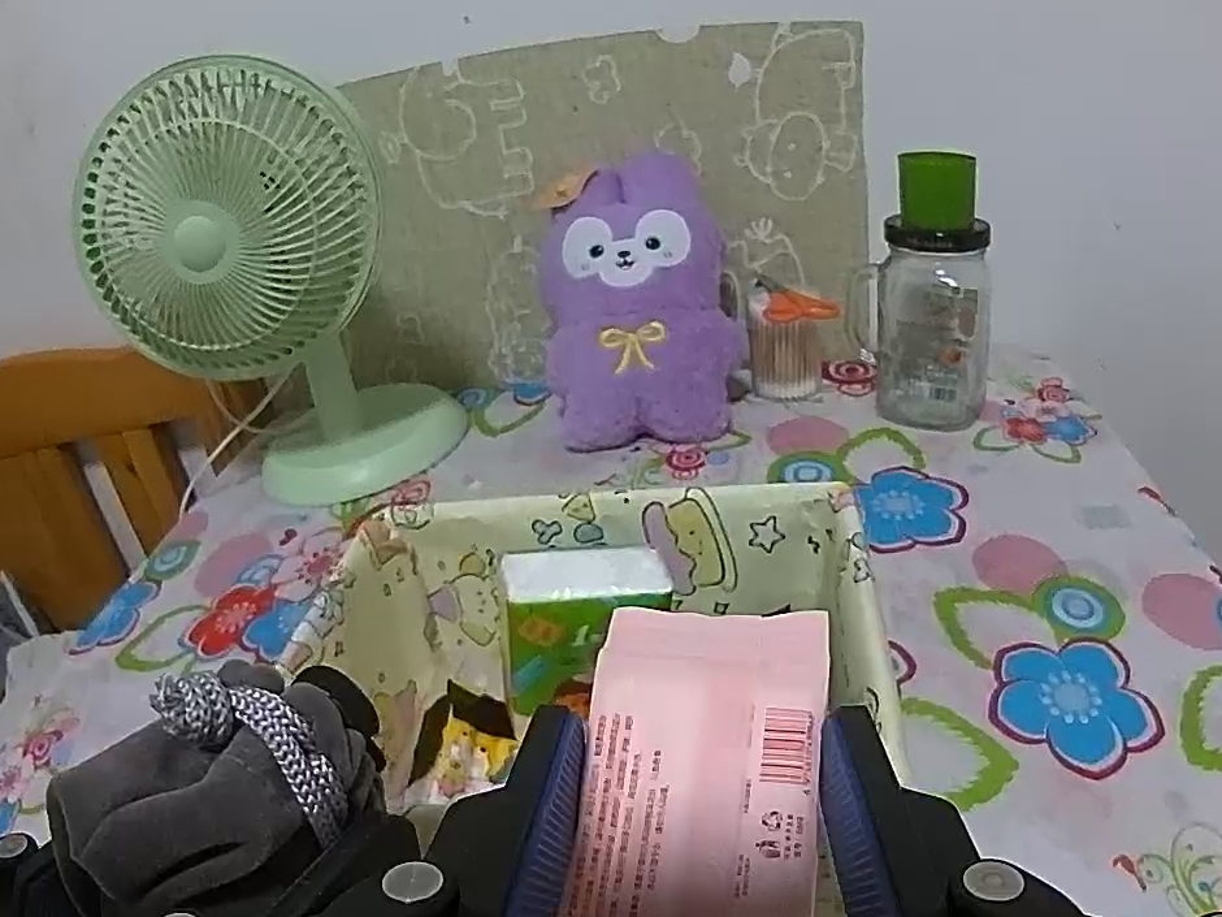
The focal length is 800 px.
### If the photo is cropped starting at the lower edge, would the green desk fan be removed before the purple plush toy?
no

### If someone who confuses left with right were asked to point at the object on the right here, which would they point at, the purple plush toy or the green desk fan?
the green desk fan

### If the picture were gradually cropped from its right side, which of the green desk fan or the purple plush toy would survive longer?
the green desk fan

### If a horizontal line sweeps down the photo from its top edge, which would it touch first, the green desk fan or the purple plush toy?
the green desk fan

